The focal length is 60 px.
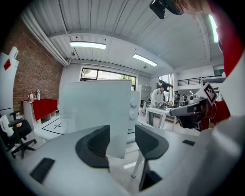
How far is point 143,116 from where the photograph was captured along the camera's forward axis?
2.934 m

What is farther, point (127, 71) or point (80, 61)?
point (127, 71)

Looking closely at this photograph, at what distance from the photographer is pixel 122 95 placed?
143mm

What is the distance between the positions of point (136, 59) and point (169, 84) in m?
4.627

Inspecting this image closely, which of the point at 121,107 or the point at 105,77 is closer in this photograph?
the point at 121,107

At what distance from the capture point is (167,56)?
1.819m

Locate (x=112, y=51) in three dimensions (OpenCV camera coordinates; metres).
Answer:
(-0.419, -1.948, 2.043)

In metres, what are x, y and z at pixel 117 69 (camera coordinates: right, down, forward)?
(-0.344, -1.690, 3.256)

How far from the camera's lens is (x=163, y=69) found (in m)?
2.960

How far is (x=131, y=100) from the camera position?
0.327 m

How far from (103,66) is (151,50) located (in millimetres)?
2484

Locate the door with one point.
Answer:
(97, 111)

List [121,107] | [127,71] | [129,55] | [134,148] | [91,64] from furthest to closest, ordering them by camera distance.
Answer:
[127,71] → [91,64] → [129,55] → [134,148] → [121,107]

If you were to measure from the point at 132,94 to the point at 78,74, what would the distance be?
3414 mm

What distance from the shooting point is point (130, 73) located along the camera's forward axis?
11.835 feet

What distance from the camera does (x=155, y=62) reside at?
8.038 ft

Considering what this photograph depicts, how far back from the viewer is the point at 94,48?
1742mm

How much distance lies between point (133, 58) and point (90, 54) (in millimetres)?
2033
